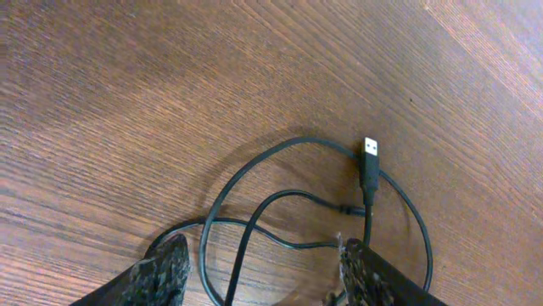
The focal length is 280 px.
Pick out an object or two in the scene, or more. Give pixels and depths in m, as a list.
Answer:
- silver USB plug (371, 149): 0.206 m

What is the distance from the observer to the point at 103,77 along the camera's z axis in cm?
14.6

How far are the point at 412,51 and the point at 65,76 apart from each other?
9.92 inches

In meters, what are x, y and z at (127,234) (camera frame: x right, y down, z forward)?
(-0.078, 0.043, 0.148)

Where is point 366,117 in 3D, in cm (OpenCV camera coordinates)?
(7.3, -2.8, 21.4)

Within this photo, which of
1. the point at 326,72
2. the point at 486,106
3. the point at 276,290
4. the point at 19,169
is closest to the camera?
the point at 19,169

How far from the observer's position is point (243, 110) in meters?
0.175

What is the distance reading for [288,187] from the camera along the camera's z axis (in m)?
0.186

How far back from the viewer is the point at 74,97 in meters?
0.140

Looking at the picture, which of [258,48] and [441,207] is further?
[441,207]

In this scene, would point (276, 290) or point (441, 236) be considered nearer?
point (276, 290)

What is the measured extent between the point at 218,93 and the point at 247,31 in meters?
0.046

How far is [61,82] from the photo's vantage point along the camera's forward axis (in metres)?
0.139

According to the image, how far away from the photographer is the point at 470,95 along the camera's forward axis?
266 millimetres

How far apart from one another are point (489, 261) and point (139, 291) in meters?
0.330

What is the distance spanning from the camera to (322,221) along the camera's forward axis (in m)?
0.196

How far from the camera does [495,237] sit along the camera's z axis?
0.899ft

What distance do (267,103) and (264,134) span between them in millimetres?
21
